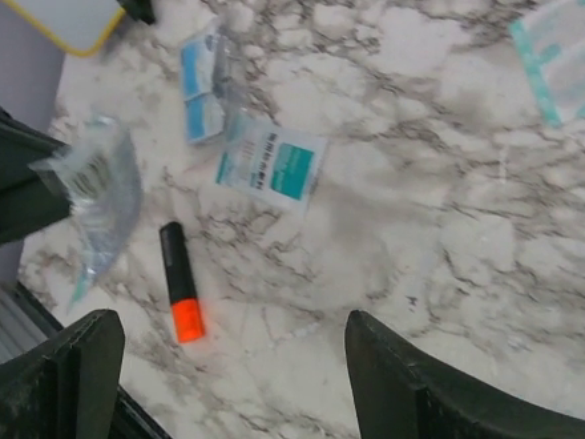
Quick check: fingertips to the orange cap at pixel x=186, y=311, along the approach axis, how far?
About 6.5in
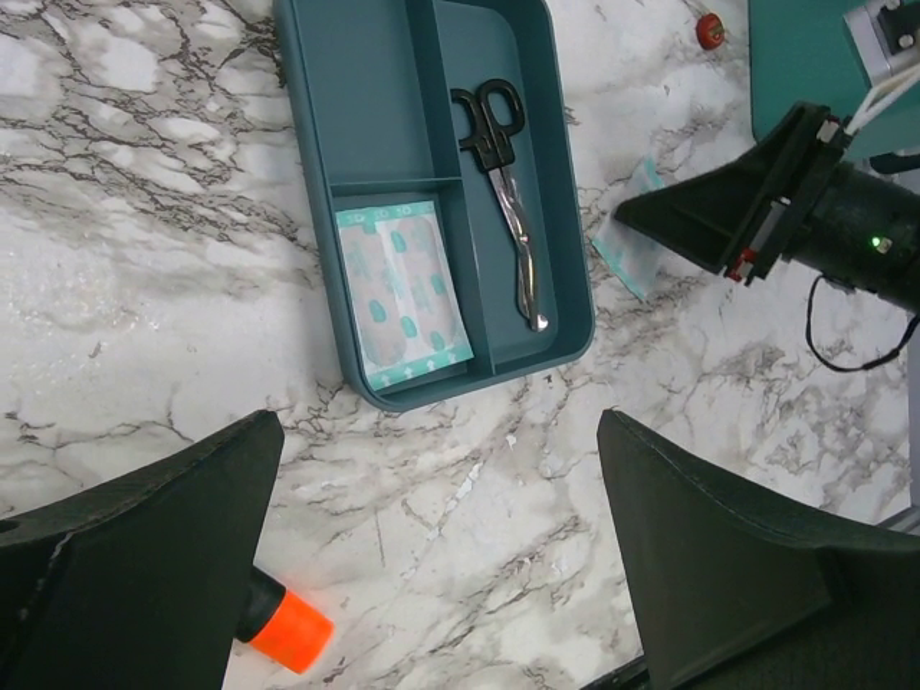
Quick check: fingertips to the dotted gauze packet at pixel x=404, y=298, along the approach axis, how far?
About 5.1in
